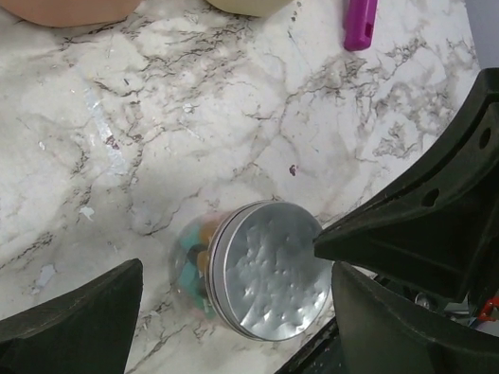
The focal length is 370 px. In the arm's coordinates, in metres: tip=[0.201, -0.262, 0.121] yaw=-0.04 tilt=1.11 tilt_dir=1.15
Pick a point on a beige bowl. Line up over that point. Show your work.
Beige bowl: pixel (59, 9)
Spot straight below the gripper: (138, 268)
Error right in the picture ~ -0.059 m
Error up in the picture ~ 0.135 m
Picture right, in the arm's axes = (cos(yaw), sin(yaw)) = (cos(-0.04), sin(-0.04)) = (0.999, -0.040)
Picture up, in the arm's axes = (-sin(yaw), cos(yaw)) = (0.040, 0.999)
Move = error right * picture right + error up * picture up = -0.059 * (0.999, -0.040) + 0.135 * (0.040, 0.999) = (-0.054, 0.137) m
Goal = tip + move = (0.201, -0.262) + (-0.054, 0.137) = (0.147, -0.125) m
Distance to move = sqrt((-0.054)**2 + 0.137**2) = 0.147 m
Lined up already (within 0.02 m)? 0.147 >= 0.02, so no
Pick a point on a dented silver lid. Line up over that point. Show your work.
Dented silver lid: pixel (267, 282)
Spot straight below the gripper: (138, 268)
Error right in the picture ~ 0.050 m
Error up in the picture ~ -0.008 m
Picture right, in the arm's axes = (cos(yaw), sin(yaw)) = (cos(-0.04), sin(-0.04)) = (0.999, -0.040)
Picture up, in the arm's axes = (-sin(yaw), cos(yaw)) = (0.040, 0.999)
Move = error right * picture right + error up * picture up = 0.050 * (0.999, -0.040) + (-0.008) * (0.040, 0.999) = (0.050, -0.010) m
Goal = tip + move = (0.201, -0.262) + (0.050, -0.010) = (0.251, -0.272) m
Distance to move = sqrt(0.050**2 + (-0.010)**2) = 0.051 m
Lined up already (within 0.02 m)? 0.051 >= 0.02, so no
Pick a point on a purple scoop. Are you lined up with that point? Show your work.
Purple scoop: pixel (360, 17)
Spot straight below the gripper: (138, 268)
Error right in the picture ~ 0.197 m
Error up in the picture ~ 0.240 m
Picture right, in the arm's axes = (cos(yaw), sin(yaw)) = (cos(-0.04), sin(-0.04)) = (0.999, -0.040)
Picture up, in the arm's axes = (-sin(yaw), cos(yaw)) = (0.040, 0.999)
Move = error right * picture right + error up * picture up = 0.197 * (0.999, -0.040) + 0.240 * (0.040, 0.999) = (0.206, 0.232) m
Goal = tip + move = (0.201, -0.262) + (0.206, 0.232) = (0.407, -0.030) m
Distance to move = sqrt(0.206**2 + 0.232**2) = 0.310 m
Lined up (within 0.02 m)? 0.310 >= 0.02, so no
